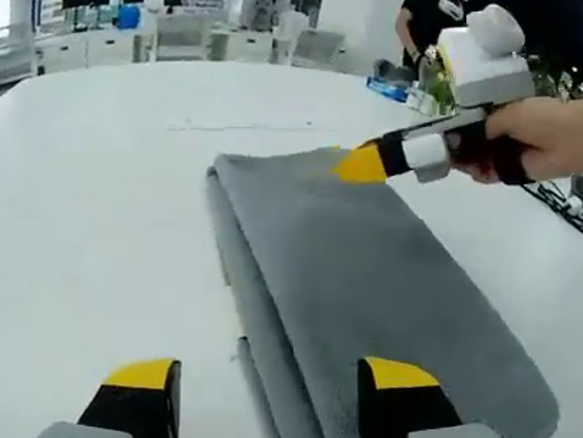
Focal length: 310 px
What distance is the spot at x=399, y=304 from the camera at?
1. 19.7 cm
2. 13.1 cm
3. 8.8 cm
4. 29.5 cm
1
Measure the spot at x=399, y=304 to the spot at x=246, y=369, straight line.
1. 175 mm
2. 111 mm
2
